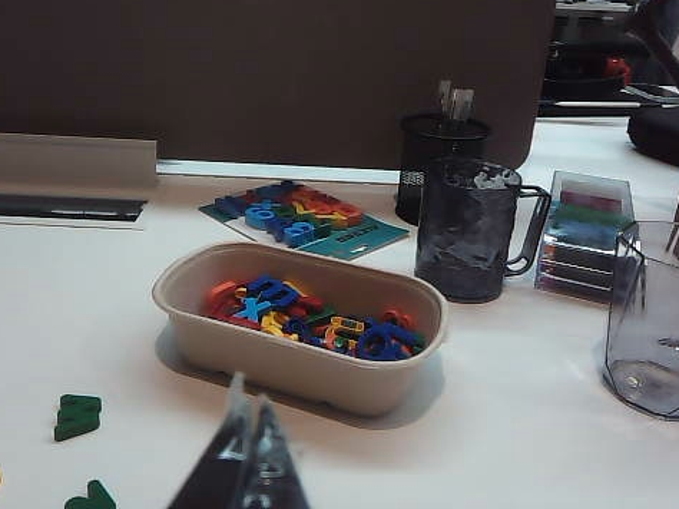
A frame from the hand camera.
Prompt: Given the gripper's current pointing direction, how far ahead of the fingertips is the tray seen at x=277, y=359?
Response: 8 inches

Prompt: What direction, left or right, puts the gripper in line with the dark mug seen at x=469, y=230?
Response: right

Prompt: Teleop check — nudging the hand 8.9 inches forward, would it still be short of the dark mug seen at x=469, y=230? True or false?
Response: true

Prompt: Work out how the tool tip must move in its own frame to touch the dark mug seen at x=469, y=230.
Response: right 5 inches, down 9 inches, forward 13 inches

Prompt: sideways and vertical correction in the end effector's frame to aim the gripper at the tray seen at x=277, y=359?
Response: left 1 inch, down 8 inches

